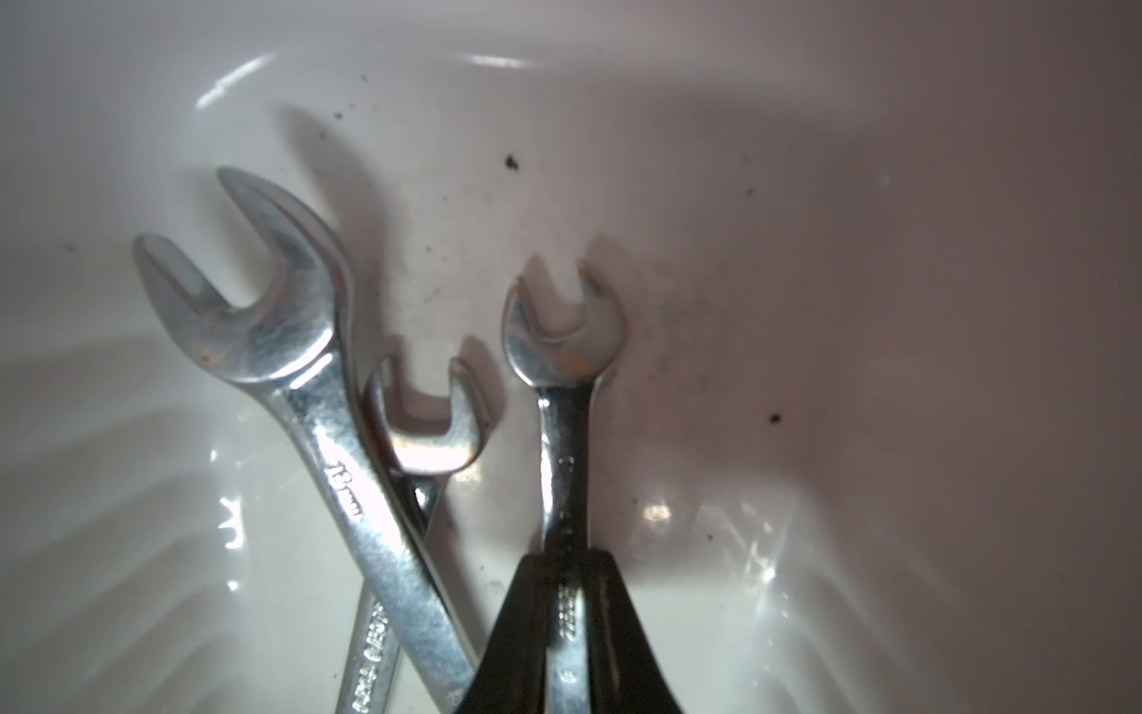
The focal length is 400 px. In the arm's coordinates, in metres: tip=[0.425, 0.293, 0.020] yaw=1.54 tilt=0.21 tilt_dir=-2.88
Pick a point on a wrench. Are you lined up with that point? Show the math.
Wrench: at (275, 345)
Going straight down, the gripper lands at: (566, 580)
Offset right in the picture ≈ -0.053 m
Offset up in the picture ≈ 0.055 m
Picture right, in the arm's axes = (cos(yaw), sin(yaw)) = (cos(1.54), sin(1.54)) = (0.031, 1.000)
Picture up, in the arm's axes = (-sin(yaw), cos(yaw)) = (-1.000, 0.031)
Move = offset right × picture right + offset up × picture up = -0.053 × (0.031, 1.000) + 0.055 × (-1.000, 0.031) = (-0.057, -0.051) m
Goal = tip + move = (0.425, 0.293) + (-0.057, -0.051) = (0.368, 0.242) m
Length of the move = √((-0.057)² + (-0.051)²) = 0.076 m
Lined up (within 0.02 m)? 0.076 ≥ 0.02, so no
